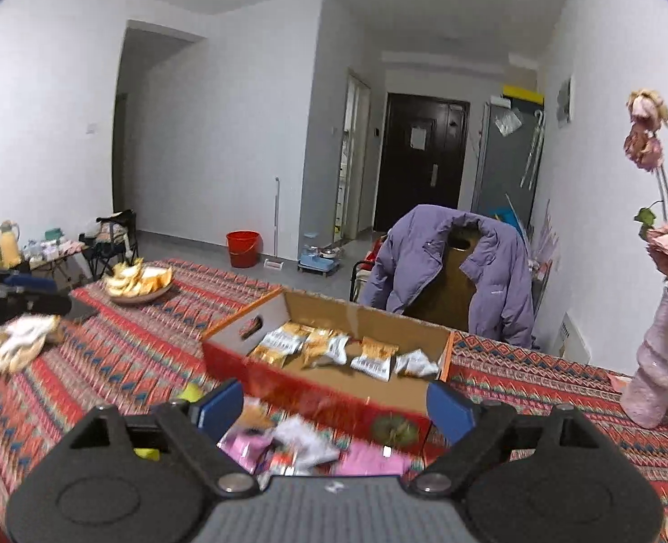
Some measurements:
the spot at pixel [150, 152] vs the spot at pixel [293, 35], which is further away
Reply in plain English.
The spot at pixel [150, 152] is the more distant one.

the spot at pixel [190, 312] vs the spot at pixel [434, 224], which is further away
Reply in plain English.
The spot at pixel [434, 224] is the more distant one.

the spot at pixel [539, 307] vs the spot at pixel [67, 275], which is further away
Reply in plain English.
The spot at pixel [67, 275] is the more distant one.

